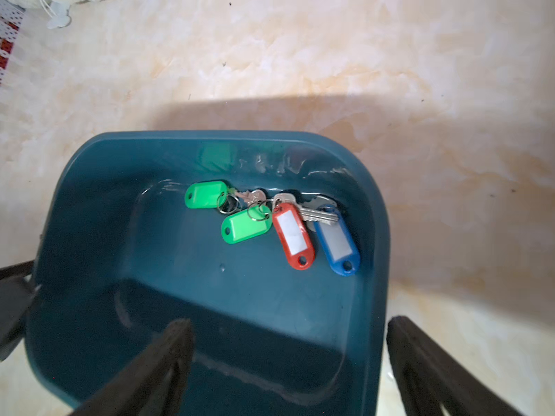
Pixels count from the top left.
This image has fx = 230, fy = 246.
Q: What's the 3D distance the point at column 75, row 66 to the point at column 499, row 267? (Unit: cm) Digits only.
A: 51
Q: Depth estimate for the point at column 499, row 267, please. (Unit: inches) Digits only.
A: 5
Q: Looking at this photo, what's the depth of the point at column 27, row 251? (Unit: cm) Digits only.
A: 31
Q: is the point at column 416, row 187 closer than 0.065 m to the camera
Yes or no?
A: No.
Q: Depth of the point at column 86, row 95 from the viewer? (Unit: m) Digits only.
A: 0.32
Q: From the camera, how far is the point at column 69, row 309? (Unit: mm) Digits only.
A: 195
